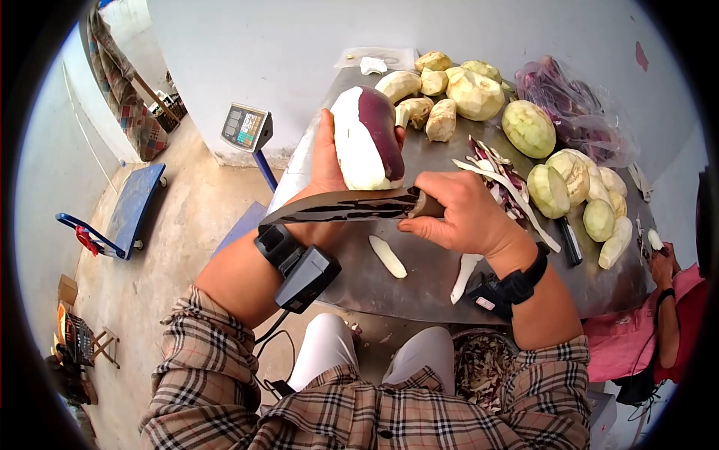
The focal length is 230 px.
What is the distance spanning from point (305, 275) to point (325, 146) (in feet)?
0.443

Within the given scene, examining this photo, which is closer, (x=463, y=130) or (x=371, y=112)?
(x=371, y=112)

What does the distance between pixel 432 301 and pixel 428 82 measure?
0.455m

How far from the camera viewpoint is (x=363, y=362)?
90.5 centimetres

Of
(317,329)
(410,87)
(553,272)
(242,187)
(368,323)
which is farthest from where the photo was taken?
(242,187)

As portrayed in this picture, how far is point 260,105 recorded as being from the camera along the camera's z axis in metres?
0.926

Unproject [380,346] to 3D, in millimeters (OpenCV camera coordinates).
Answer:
(74, 544, 923)

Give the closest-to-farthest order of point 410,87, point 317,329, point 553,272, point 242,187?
point 553,272, point 410,87, point 317,329, point 242,187

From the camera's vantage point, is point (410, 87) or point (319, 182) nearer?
point (319, 182)

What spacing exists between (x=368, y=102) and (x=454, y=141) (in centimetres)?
25.2

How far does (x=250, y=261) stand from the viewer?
20.4 centimetres

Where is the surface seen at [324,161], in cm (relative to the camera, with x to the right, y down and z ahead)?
(-4.2, -6.6, 23.2)

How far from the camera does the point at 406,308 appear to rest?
0.262 meters

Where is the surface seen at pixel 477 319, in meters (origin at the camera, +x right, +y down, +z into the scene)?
(0.150, 0.125, 0.257)

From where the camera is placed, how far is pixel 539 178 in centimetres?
30.2

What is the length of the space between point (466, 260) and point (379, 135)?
197 millimetres

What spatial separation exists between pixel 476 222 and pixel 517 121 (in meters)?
0.353

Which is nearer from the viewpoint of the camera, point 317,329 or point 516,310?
point 516,310

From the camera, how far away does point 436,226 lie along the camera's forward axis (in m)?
0.204

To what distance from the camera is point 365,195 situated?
190 millimetres

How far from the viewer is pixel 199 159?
143.4 cm

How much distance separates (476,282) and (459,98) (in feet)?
1.220

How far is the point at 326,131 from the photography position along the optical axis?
24.1 cm
